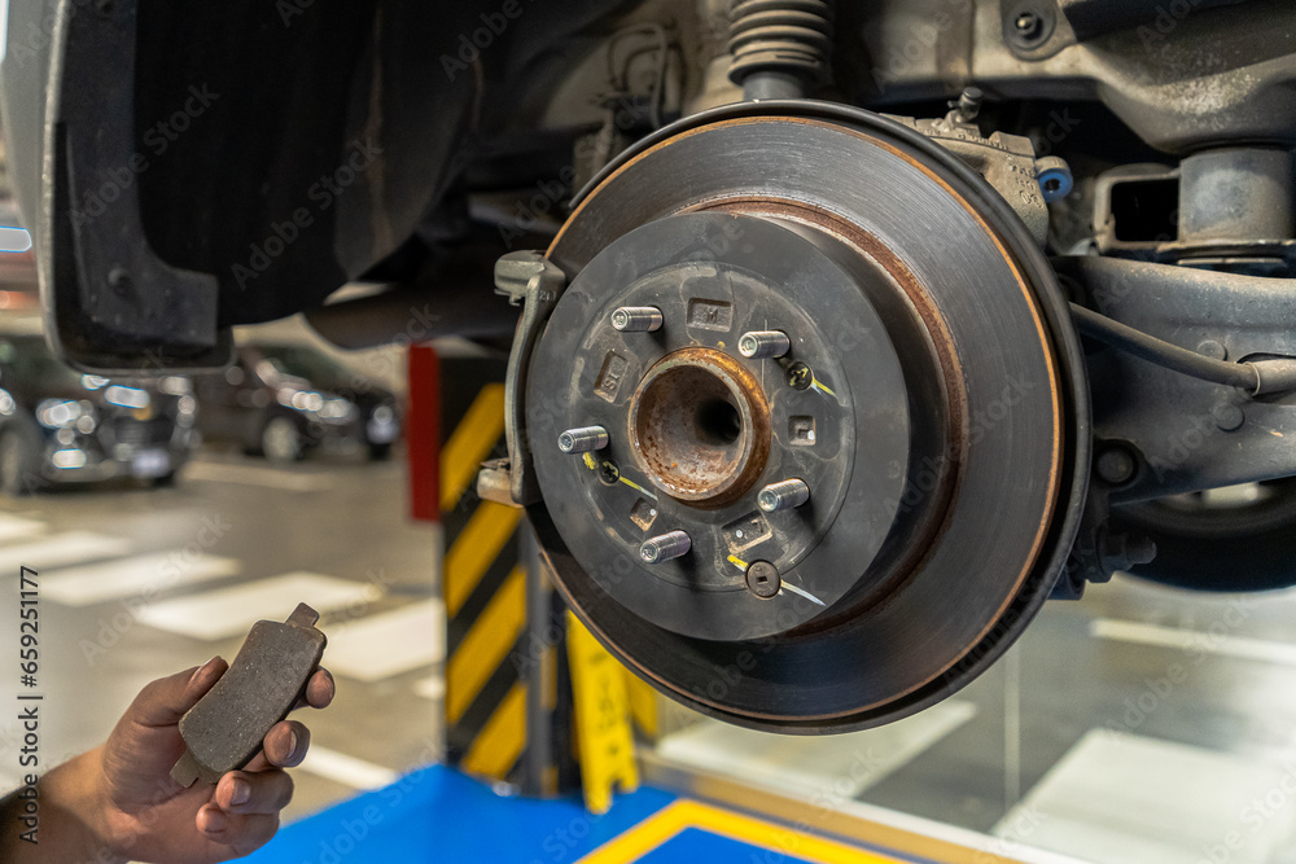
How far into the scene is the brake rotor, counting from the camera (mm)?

687

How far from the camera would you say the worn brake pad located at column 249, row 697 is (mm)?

777

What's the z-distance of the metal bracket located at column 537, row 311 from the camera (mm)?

764

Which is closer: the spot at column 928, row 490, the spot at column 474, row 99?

spot at column 928, row 490

